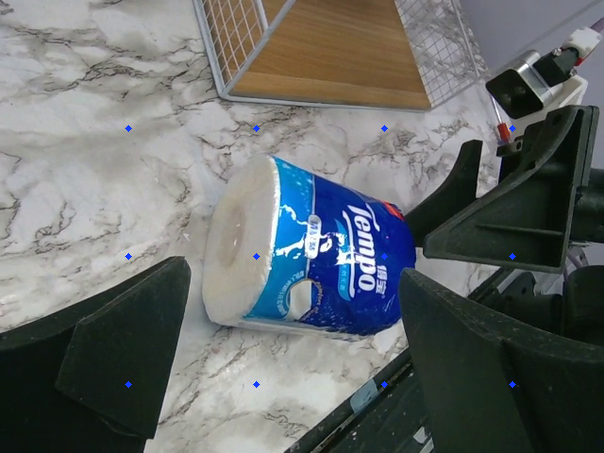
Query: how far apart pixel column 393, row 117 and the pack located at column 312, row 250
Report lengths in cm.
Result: about 31.0 centimetres
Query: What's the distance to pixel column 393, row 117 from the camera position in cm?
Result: about 45.0 centimetres
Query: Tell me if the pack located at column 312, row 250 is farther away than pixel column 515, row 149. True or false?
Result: false
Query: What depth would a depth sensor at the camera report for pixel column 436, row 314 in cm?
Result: about 10.3 centimetres
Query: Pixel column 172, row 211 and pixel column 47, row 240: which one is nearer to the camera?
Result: pixel column 47, row 240
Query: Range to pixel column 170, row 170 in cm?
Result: about 27.4 centimetres
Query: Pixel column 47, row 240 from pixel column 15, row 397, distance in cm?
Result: about 19.0 centimetres
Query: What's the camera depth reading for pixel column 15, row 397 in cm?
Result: about 6.2 centimetres
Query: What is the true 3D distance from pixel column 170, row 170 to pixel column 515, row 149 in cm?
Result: about 26.5 centimetres
